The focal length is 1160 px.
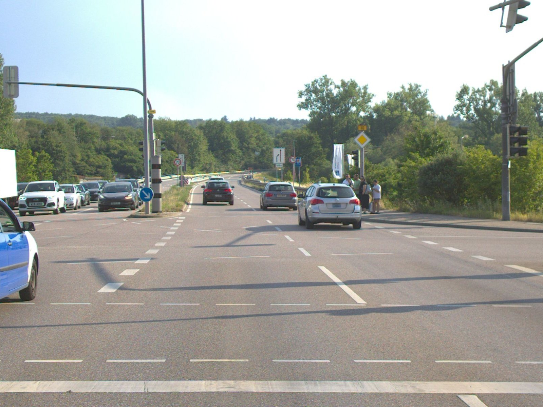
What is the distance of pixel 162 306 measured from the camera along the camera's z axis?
14636mm

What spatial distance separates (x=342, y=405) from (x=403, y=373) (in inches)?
63.1

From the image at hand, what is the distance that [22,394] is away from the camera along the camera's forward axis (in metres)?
8.46

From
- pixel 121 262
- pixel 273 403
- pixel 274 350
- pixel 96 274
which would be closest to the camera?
pixel 273 403

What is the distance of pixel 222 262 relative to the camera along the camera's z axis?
2228cm

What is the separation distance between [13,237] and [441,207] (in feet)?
111

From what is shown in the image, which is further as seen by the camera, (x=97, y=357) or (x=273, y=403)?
(x=97, y=357)

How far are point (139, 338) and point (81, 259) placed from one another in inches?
466

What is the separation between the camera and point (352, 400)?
8271mm

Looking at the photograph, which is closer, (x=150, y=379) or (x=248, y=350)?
(x=150, y=379)

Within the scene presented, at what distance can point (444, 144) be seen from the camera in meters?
56.8

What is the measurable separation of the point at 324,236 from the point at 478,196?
51.9 feet

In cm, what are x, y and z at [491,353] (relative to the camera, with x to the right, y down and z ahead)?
(202, 137, 1069)

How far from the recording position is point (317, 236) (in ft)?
106

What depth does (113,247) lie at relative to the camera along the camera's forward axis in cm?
2663

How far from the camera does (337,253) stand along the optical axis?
25.2 m

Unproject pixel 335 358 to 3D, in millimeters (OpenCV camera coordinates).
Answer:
(566, 1361, 10300)

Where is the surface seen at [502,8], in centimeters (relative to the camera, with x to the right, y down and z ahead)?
(571, -479, 2881)

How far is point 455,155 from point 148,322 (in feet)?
115

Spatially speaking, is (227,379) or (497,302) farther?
(497,302)

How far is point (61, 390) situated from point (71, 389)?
7 cm

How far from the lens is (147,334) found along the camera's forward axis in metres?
11.8

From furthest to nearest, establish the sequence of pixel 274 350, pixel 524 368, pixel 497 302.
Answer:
pixel 497 302 > pixel 274 350 > pixel 524 368
